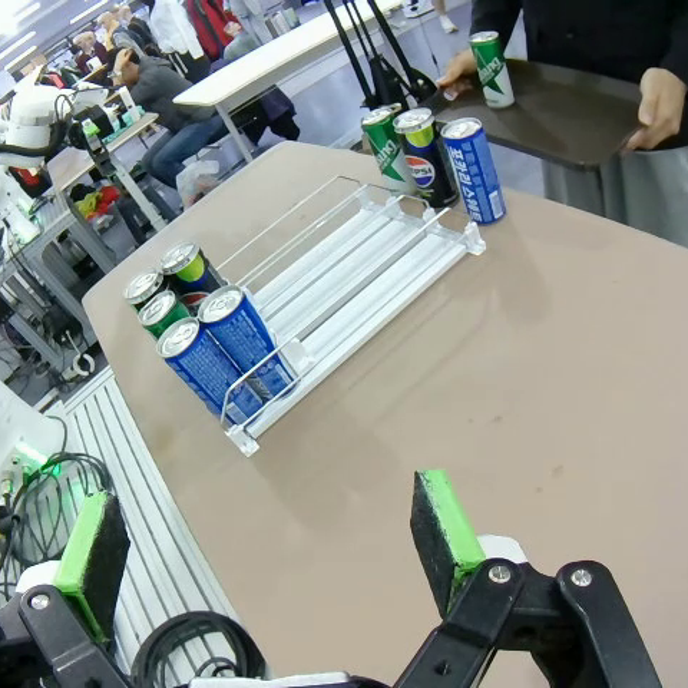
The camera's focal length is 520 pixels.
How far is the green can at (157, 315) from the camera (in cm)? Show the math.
True size: about 4.9 cm
Endpoints: (142, 326), (179, 301)
Size in the image = sqrt((179 - 142)^2 + (326 - 301)^2) = 45 px
Depth = focal length * true size / size in the image = 520 * 4.9 / 45 = 56.6 cm
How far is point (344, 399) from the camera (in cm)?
54.8
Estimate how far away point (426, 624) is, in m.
0.356
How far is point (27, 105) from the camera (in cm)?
84.5
